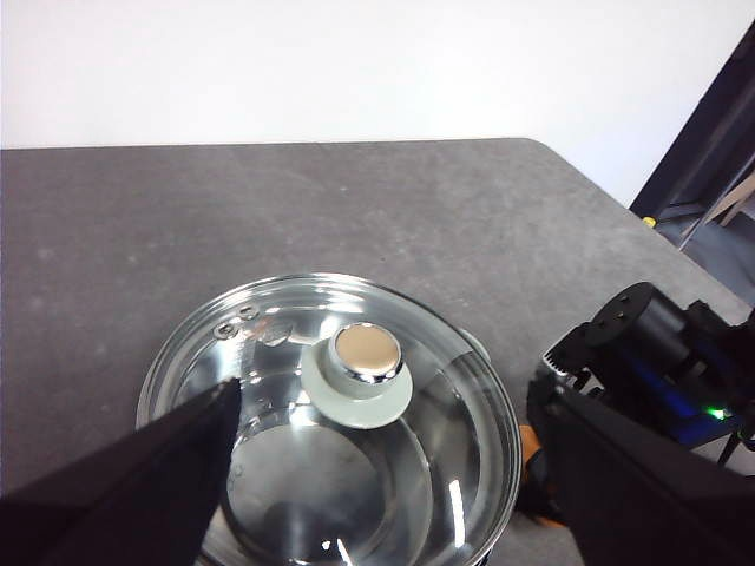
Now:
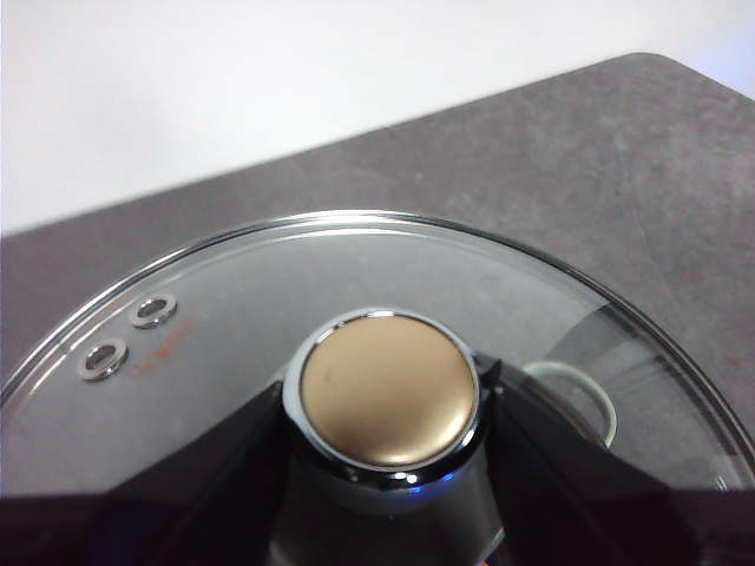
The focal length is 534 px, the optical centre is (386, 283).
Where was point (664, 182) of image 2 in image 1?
[536, 236]
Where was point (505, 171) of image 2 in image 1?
[415, 201]
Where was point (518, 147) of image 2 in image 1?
[428, 186]
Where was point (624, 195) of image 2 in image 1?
[506, 239]
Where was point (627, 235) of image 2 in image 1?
[504, 268]
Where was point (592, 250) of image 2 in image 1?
[477, 274]
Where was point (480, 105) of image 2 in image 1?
[400, 146]
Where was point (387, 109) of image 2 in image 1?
[322, 128]
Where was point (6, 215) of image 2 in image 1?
out of view
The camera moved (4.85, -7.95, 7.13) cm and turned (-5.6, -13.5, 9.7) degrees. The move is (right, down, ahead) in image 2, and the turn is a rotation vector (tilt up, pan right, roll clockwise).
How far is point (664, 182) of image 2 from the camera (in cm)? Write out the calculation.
Same point in image 1: (536, 236)
Lens distortion: small
Without the rotation = (536, 236) rotated by (5.6, 13.5, -9.7) degrees = (671, 136)
Disparity in y = 136 - 182 = -46 px
Pixels from centre = 136 - 283 = -147 px
Depth = (focal length * move down - pixels from centre * move ahead) / disparity = (534 * (-7.95) - (-147) * 7.13) / (-46) = (-4245.3 - (-1048.11)) / (-46) = -3197.19 / (-46) = 69.5 cm
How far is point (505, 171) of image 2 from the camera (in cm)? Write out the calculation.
Same point in image 1: (415, 201)
Lens distortion: small
Without the rotation = (415, 201) rotated by (5.6, 13.5, -9.7) degrees = (527, 127)
Disparity in y = 127 - 171 = -44 px
Pixels from centre = 127 - 283 = -156 px
Depth = (focal length * move down - pixels from centre * move ahead) / disparity = (534 * (-7.95) - (-156) * 7.13) / (-44) = (-4245.3 - (-1112.28)) / (-44) = -3133.02 / (-44) = 71.2 cm
